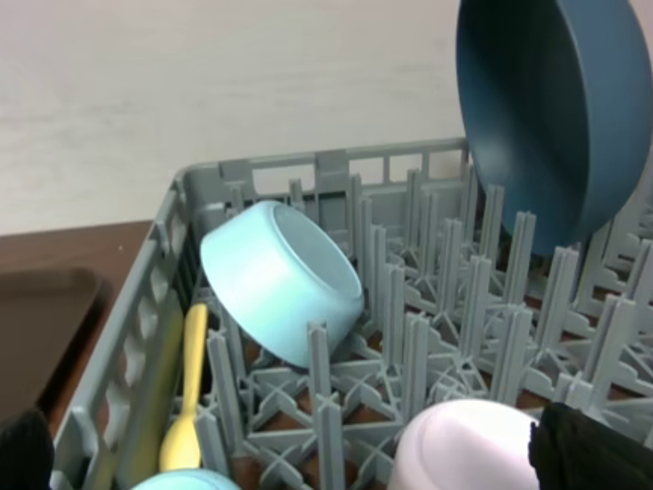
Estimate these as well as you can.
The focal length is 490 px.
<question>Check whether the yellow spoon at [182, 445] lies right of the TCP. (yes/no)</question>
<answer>no</answer>
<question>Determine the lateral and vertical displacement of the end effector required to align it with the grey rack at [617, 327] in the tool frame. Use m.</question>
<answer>right 0.175 m / down 0.063 m</answer>
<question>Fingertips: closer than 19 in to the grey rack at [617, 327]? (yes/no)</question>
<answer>yes</answer>
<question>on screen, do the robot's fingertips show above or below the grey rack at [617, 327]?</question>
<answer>below</answer>
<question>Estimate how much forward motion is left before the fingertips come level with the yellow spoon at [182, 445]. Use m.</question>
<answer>roughly 0.142 m</answer>
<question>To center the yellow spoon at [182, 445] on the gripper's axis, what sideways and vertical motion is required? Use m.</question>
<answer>left 0.059 m / down 0.137 m</answer>
